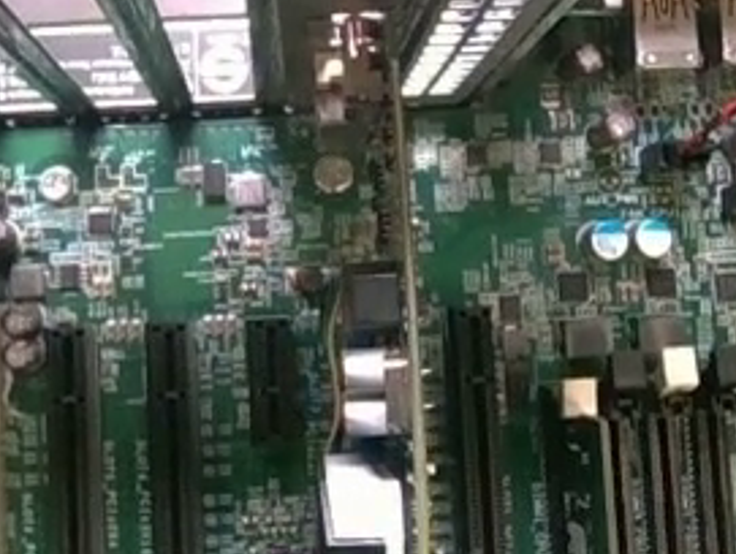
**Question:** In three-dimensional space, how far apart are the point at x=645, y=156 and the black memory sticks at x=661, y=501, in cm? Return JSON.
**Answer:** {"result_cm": 7.1}

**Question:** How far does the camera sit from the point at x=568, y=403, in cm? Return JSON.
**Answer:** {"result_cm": 20.9}

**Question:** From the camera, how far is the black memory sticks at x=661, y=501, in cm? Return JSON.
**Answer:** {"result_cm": 22.8}

